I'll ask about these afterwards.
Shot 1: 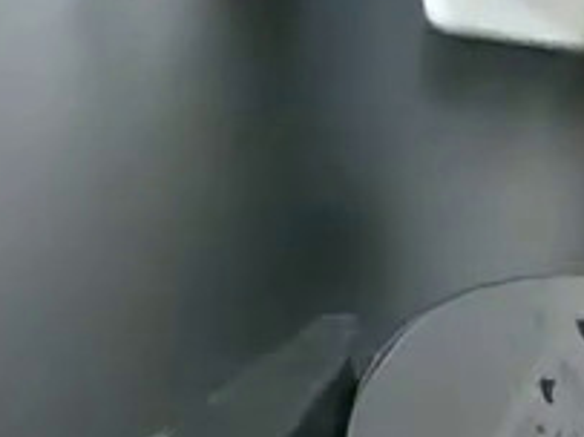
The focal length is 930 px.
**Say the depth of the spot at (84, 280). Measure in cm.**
47.1

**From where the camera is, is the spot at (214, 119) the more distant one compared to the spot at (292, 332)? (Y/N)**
Y.

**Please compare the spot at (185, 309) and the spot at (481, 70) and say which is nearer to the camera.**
spot at (185, 309)

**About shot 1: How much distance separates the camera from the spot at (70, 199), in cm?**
51.0

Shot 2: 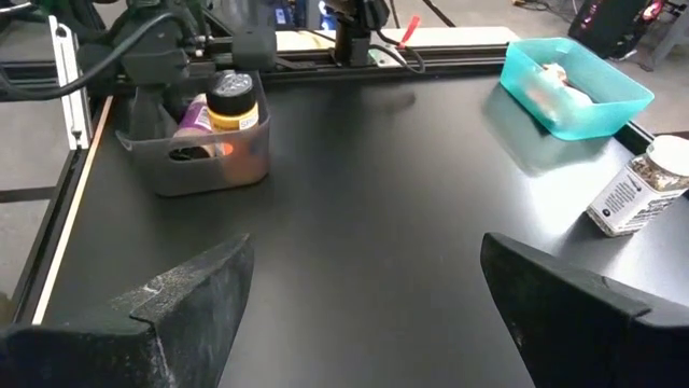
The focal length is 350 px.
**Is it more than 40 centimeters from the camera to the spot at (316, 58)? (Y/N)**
Y.

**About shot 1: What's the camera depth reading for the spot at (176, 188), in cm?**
51.0

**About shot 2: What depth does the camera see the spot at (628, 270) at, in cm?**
35.3

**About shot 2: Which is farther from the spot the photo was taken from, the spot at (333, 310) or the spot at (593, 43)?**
spot at (593, 43)

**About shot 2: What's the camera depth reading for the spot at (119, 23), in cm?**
31.3

